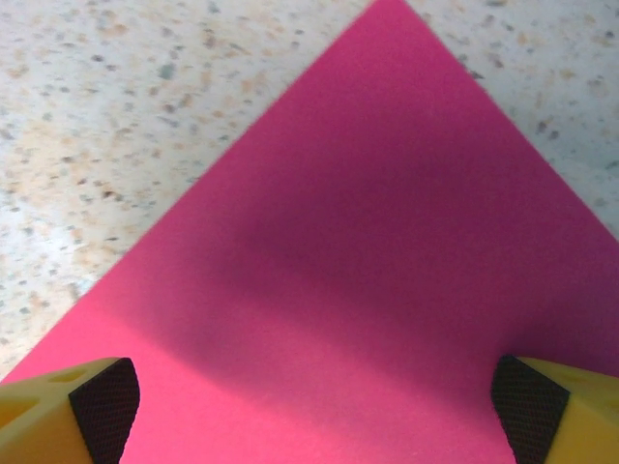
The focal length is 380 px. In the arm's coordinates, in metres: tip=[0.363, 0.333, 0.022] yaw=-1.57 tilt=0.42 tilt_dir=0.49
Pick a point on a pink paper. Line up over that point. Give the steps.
Pink paper: pixel (323, 304)
Going straight down, the gripper lands at: (323, 360)
Offset right in the picture: about 0.000 m
Offset up in the picture: about 0.015 m
Picture right, in the arm's axes = (cos(yaw), sin(yaw)) = (cos(-1.57), sin(-1.57)) = (0.001, -1.000)
Picture up, in the arm's axes = (-sin(yaw), cos(yaw)) = (1.000, 0.001)
Move = offset right * picture right + offset up * picture up = 0.000 * (0.001, -1.000) + 0.015 * (1.000, 0.001) = (0.015, 0.000) m
Goal = tip + move = (0.363, 0.333) + (0.015, 0.000) = (0.378, 0.333) m
Length of the move = sqrt(0.015^2 + 0.000^2) = 0.015 m
Already lined up (within 0.02 m)? 0.015 < 0.02, so yes
